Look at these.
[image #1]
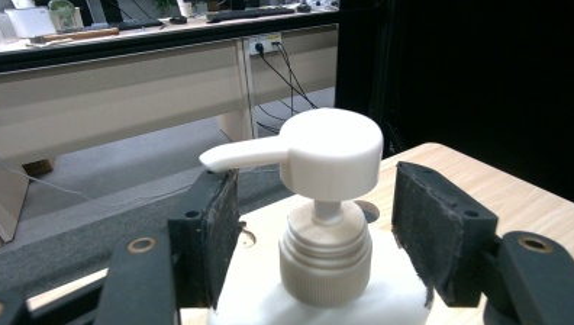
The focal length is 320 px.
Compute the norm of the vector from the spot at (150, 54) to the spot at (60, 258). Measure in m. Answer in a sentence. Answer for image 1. My estimate is 0.93 metres.
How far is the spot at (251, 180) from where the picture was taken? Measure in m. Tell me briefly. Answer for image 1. Estimated at 1.70 metres.
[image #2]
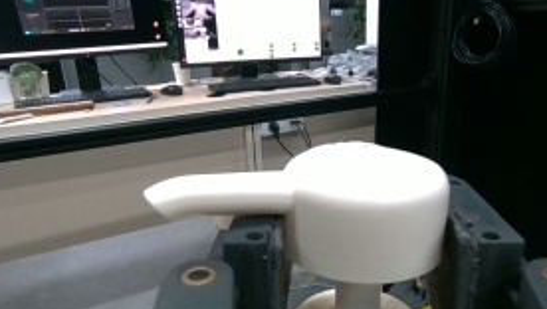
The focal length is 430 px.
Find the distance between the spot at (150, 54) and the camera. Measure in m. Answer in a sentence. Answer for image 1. I'd say 1.34 metres.
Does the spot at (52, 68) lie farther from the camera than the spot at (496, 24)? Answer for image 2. Yes.
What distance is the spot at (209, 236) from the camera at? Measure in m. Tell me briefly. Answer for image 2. 2.22 metres from the camera.
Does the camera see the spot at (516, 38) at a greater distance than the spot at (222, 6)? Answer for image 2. No.
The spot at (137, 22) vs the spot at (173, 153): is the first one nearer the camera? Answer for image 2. No.
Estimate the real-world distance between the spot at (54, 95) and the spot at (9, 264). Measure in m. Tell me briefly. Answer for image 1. roughly 0.72 metres
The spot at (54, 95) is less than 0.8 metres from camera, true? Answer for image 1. No.
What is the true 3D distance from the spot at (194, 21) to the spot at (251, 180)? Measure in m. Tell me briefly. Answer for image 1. Best guess: 0.85 metres.
